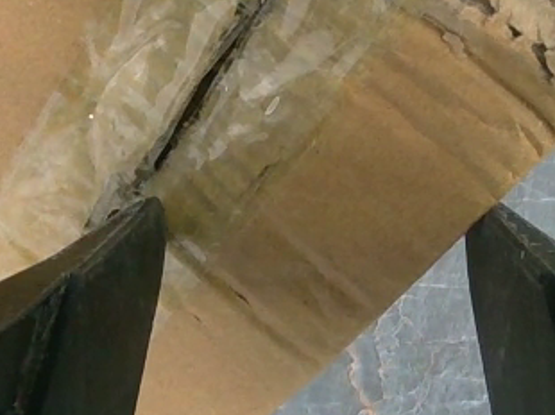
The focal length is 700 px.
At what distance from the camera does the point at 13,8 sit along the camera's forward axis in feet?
0.444

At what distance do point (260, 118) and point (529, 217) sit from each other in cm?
18.6

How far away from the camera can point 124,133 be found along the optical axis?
5.46 inches

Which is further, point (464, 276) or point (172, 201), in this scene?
point (464, 276)

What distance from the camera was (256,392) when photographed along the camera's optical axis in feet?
0.523

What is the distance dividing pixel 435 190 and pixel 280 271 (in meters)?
0.036

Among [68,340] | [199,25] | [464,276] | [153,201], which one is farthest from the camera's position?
[464,276]

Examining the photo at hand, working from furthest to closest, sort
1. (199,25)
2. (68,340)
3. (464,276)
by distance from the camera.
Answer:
(464,276), (199,25), (68,340)

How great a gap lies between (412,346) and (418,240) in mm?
208

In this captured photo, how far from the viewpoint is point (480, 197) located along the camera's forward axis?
0.405ft

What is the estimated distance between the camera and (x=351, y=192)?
130 millimetres

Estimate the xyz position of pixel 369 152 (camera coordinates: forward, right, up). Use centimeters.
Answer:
(12.5, 1.7, 1.0)

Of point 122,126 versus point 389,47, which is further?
point 122,126

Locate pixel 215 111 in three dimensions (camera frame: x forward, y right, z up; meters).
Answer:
(0.130, -0.011, 0.018)

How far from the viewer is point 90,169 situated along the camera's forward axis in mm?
146

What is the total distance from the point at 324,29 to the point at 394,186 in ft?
0.103

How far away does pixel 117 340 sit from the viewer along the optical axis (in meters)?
0.121

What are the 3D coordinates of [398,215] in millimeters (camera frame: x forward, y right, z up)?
(130, 22, -1)

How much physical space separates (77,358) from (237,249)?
47 mm

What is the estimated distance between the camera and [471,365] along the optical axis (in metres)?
0.327

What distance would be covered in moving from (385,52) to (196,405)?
0.309 ft

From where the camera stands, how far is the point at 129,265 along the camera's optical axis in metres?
0.127

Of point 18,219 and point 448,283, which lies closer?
point 18,219
